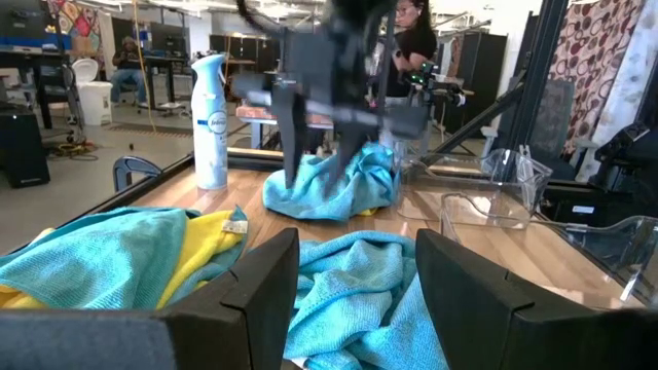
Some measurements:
quick one: in the image, would the teal-blue microfiber towel at pixel (362, 328) go down or up to get to the white sewn tag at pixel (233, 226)? up
camera-relative depth of the teal-blue microfiber towel at pixel (362, 328) versus the white sewn tag: farther or closer? closer
Name the horizontal side of the gripper, as seen in the picture, where the teal-blue microfiber towel at pixel (362, 328) is. right
Which direction, right or left, would a robot push the white sewn tag to get it to the teal-blue microfiber towel at pixel (362, 328)? right
